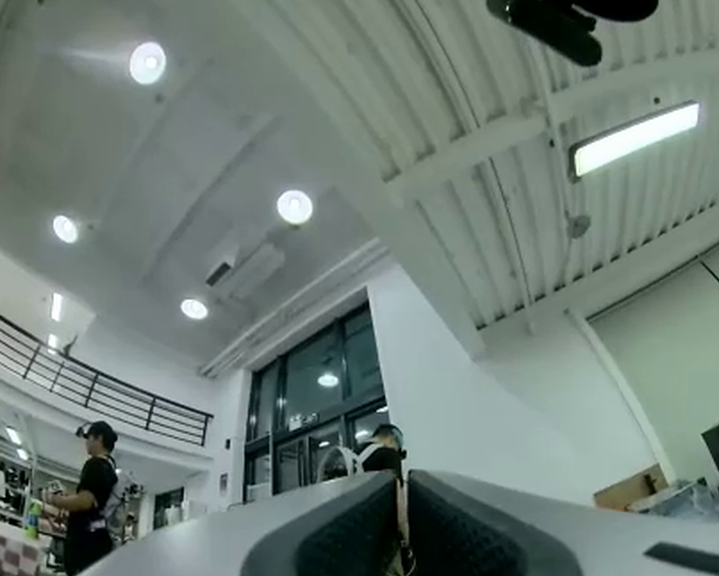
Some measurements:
the spot at [243, 482] depth estimate: 427 cm.
the spot at [596, 375] distance from viewpoint: 184 cm.
depth to the spot at [450, 414]: 252 cm.
camera-nearest of the spot at [336, 311] and the spot at [578, 393]: The spot at [578, 393].
the spot at [284, 405] depth from viewpoint: 496 cm.
